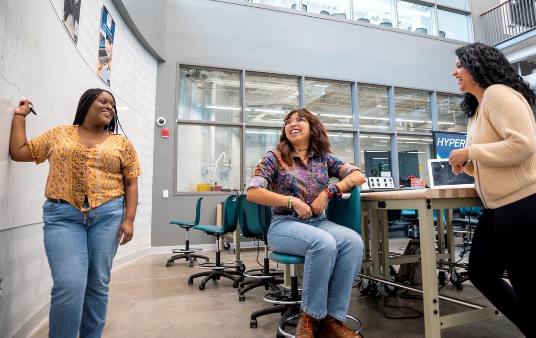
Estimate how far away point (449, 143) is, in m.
2.166
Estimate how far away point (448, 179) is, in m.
1.714
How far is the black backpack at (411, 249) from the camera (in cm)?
241.8
